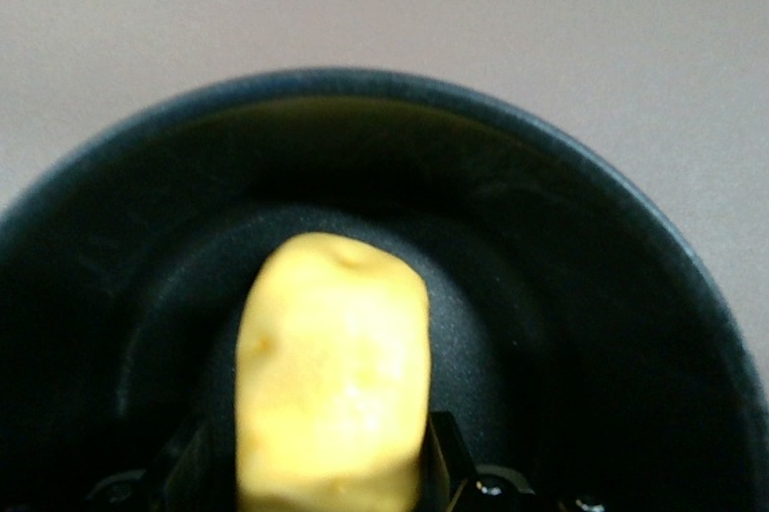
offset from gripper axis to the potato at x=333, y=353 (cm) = right by 0.6, then up by 3.6
